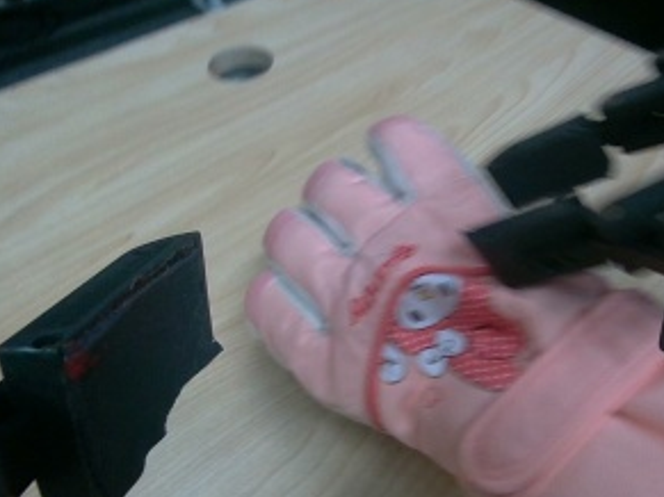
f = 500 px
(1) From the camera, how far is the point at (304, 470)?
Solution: 0.204 metres.
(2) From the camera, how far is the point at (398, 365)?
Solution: 0.162 metres.
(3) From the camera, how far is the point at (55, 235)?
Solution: 0.292 metres.
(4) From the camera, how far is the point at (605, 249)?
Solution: 0.119 metres.
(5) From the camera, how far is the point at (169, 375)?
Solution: 0.084 metres.
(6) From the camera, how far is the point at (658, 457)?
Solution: 0.117 metres.
